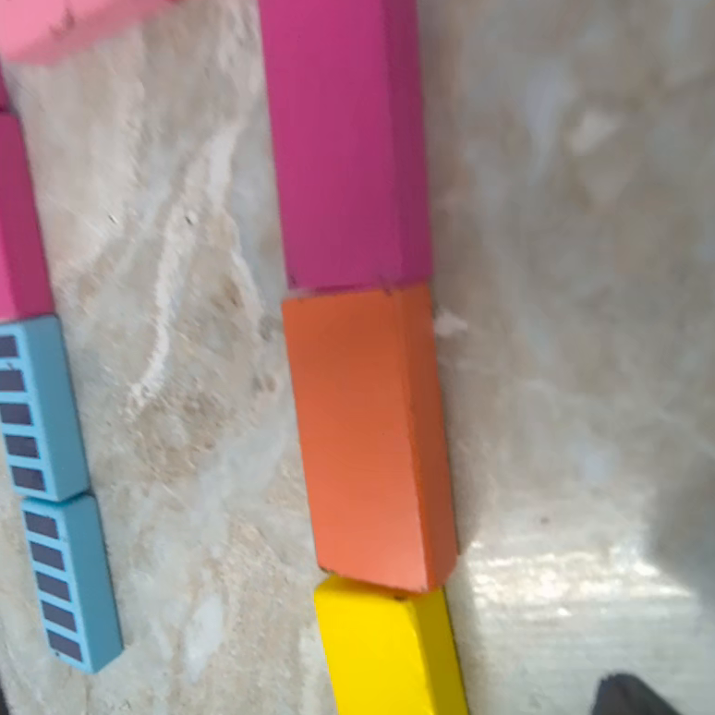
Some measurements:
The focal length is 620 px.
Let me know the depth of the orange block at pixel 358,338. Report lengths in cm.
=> ~13 cm.
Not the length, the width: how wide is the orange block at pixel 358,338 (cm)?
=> ~3 cm.
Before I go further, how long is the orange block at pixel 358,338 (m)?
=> ~0.06 m.
